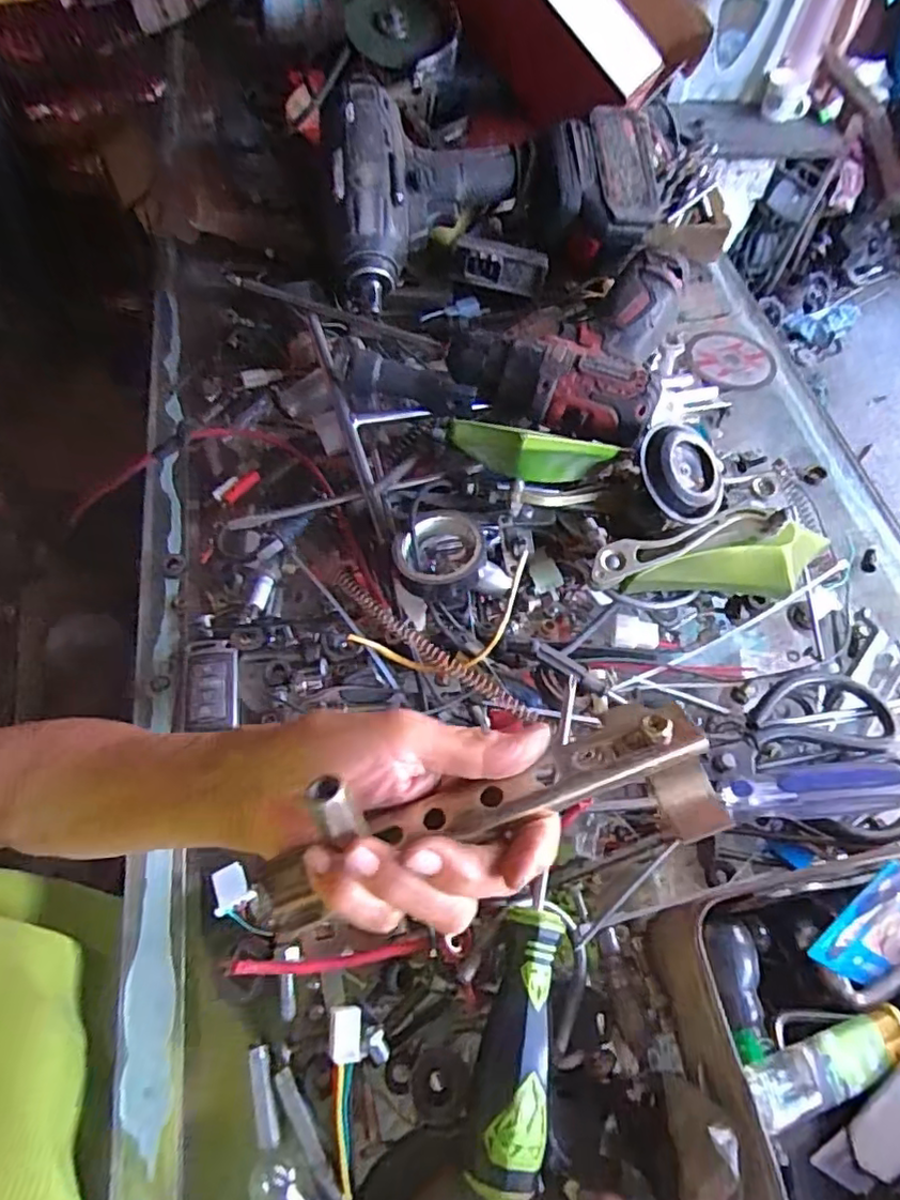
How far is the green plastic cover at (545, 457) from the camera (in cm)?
38.0
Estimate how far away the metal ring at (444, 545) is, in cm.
38.6
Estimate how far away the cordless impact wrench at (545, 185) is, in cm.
50.3
